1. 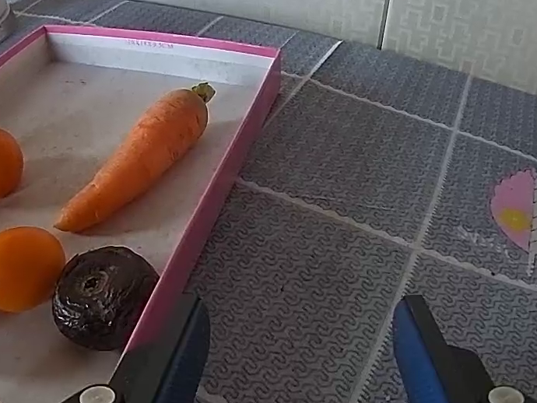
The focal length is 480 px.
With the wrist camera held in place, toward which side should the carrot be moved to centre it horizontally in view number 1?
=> right
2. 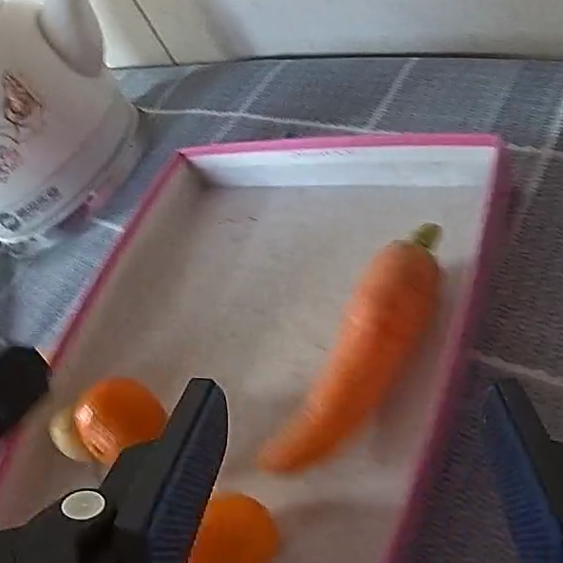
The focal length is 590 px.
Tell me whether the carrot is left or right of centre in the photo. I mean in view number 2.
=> right
